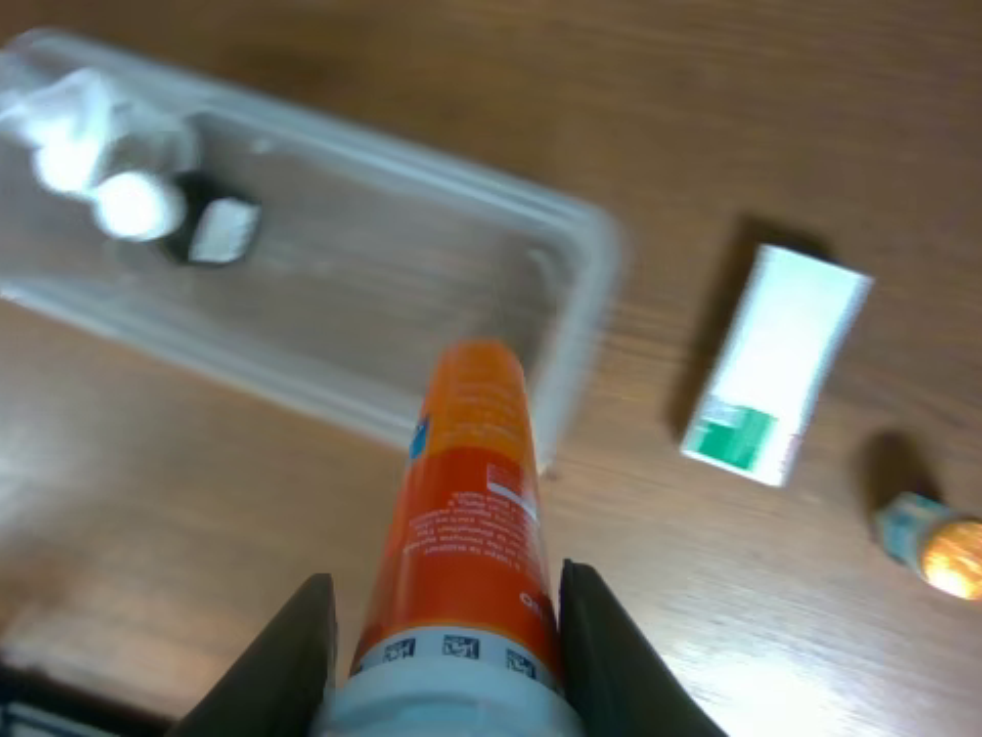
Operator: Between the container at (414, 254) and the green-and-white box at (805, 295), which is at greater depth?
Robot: the container
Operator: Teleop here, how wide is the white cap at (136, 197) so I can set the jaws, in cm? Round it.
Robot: 4 cm
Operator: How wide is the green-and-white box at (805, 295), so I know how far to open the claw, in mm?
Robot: 52 mm
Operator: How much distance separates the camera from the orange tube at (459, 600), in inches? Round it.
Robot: 3 in
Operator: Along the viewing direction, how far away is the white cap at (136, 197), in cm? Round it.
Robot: 31 cm
